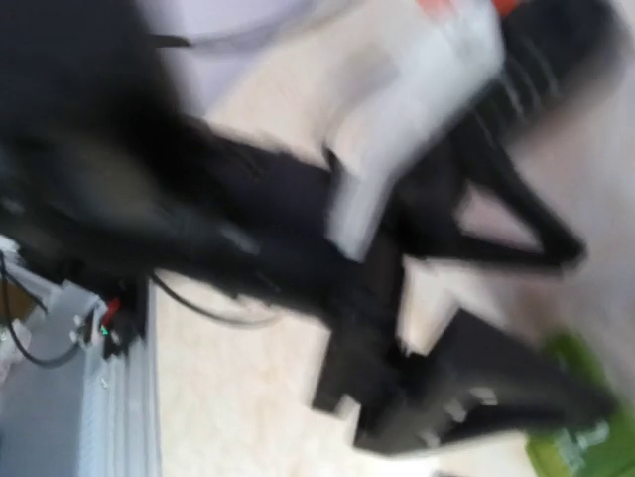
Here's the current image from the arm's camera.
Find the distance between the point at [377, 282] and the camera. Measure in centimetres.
14.2
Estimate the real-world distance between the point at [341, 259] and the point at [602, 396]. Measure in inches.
3.9
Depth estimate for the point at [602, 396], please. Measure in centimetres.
15.1
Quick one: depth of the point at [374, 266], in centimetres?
14.7
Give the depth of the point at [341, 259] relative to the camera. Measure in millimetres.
156
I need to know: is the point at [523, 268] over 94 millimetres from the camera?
Yes.
